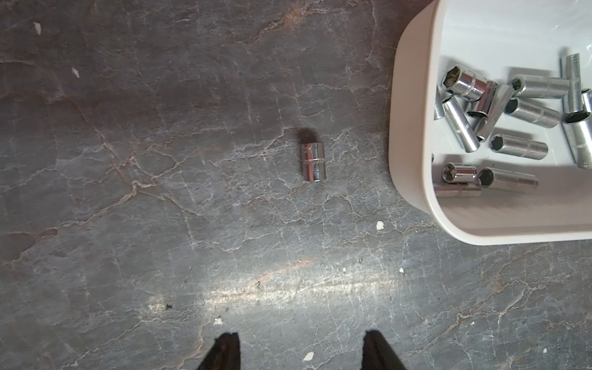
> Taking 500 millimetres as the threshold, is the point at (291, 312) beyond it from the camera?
no
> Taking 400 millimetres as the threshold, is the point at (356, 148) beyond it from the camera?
no
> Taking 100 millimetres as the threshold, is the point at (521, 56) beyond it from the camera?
yes
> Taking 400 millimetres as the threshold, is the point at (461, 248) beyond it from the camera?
no
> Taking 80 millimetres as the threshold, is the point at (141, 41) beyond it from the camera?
yes
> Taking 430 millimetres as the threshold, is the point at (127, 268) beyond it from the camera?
no
